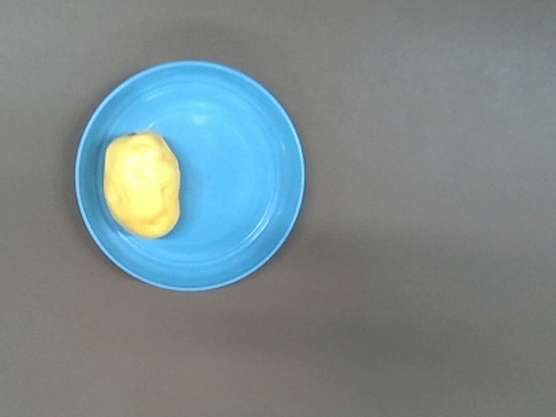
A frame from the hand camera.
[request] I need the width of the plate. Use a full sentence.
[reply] The width of the plate is 20.0 centimeters.
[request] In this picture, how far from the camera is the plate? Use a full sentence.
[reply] The estimated depth of the plate from the camera is 46.7 centimeters.
